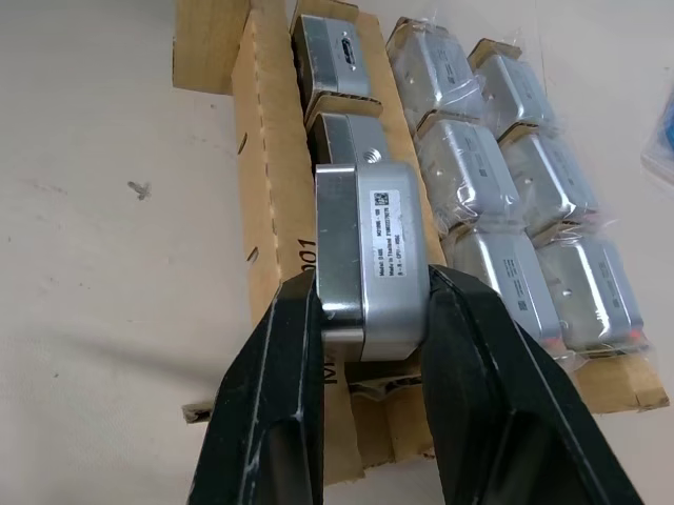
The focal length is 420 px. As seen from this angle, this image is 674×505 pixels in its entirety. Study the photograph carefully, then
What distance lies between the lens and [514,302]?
13.4 cm

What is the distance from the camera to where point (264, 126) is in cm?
14.3

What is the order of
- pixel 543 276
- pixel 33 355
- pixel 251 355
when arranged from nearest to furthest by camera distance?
pixel 251 355 < pixel 33 355 < pixel 543 276

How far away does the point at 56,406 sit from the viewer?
0.399 ft

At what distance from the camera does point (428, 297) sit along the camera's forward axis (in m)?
0.083

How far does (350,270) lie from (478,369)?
0.032 metres

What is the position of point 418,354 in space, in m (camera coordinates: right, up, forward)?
(0.024, -0.028, 0.111)

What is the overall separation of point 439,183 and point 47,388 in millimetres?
144

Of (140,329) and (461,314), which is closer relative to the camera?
(461,314)

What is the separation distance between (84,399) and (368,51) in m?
0.165

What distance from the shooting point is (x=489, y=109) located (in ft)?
0.635

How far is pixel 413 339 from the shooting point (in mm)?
84

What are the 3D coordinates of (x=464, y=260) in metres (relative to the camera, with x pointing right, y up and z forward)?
(0.046, -0.003, 0.141)

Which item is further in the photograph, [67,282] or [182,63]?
[182,63]

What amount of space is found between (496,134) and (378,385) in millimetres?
135

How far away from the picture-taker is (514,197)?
0.153 metres

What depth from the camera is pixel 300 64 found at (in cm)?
16.0

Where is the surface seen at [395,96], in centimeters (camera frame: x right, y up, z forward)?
(2.7, 6.2, 16.6)

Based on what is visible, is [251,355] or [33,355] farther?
[33,355]

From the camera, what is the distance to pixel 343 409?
10.3cm

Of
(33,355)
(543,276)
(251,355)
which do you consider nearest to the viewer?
(251,355)

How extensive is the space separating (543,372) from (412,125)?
12.6 centimetres

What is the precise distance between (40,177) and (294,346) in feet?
0.435
